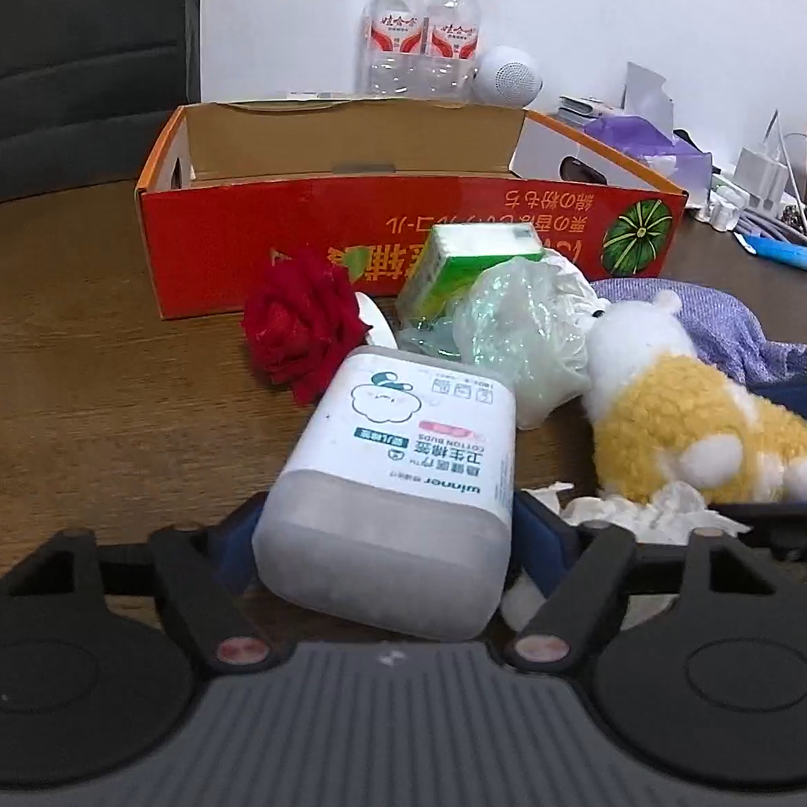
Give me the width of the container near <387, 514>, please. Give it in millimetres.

59 millimetres

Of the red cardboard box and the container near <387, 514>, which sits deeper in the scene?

the red cardboard box

